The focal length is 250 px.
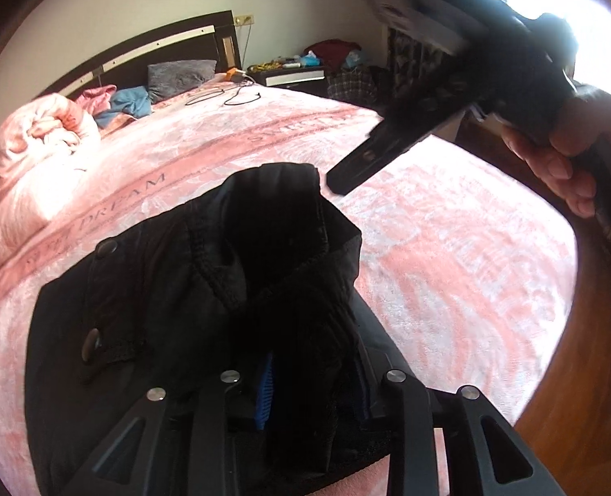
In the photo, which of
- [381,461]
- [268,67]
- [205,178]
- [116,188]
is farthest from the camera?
[268,67]

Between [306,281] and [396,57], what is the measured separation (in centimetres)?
267.9

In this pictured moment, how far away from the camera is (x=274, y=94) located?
2.732 feet

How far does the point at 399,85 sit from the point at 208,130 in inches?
88.41

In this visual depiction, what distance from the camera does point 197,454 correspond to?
39 millimetres

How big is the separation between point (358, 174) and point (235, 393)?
140 mm

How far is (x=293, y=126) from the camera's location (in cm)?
53.4

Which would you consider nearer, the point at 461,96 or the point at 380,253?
the point at 461,96

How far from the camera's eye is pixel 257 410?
6.1 centimetres

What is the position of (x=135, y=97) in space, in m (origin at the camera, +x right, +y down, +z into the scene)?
(-0.973, -0.882, 0.990)

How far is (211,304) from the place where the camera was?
123mm

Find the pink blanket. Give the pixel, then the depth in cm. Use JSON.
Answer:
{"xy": [435, 252], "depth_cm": 24.8}

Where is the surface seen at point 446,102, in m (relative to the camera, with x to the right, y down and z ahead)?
(0.060, -0.065, 0.083)

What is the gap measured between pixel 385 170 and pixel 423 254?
7.08 inches

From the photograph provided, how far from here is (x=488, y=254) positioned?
24.2 centimetres

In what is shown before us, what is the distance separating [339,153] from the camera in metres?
0.420

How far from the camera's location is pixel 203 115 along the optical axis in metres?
0.714

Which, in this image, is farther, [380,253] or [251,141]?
[251,141]
